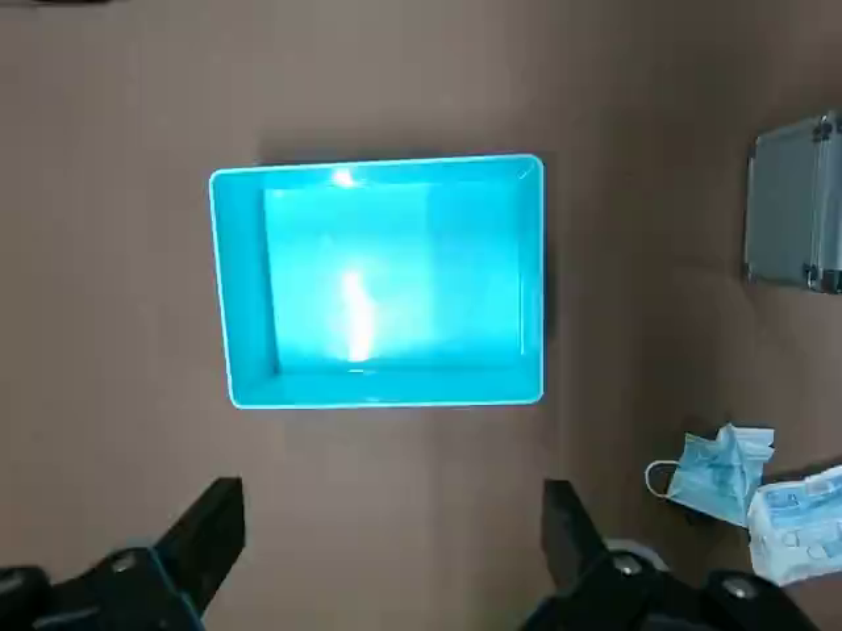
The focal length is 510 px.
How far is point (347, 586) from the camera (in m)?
0.665
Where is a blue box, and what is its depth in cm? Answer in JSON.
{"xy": [382, 283], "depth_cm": 59.8}
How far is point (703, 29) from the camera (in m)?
0.535
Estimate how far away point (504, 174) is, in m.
0.545
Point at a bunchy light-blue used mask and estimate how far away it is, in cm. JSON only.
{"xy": [717, 476], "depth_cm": 59.0}
